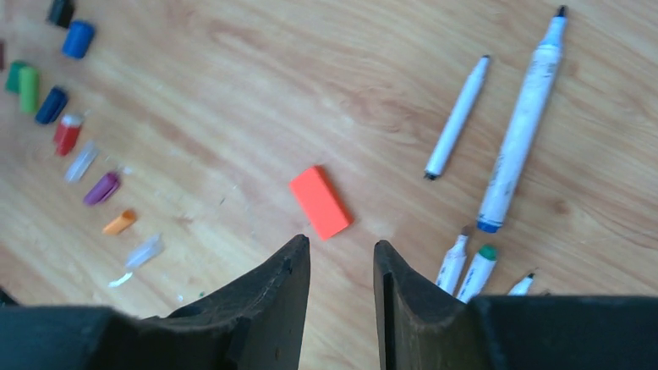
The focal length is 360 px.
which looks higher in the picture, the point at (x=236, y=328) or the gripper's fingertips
The gripper's fingertips are higher in the picture.
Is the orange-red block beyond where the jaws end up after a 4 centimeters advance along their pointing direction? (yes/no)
yes
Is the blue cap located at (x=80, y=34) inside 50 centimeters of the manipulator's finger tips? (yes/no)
yes
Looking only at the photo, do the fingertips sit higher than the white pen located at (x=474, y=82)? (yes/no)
No.
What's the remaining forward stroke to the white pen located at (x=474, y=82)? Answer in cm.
12.1 centimeters in the pointing direction.
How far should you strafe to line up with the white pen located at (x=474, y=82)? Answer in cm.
Approximately 8.0 centimeters right.
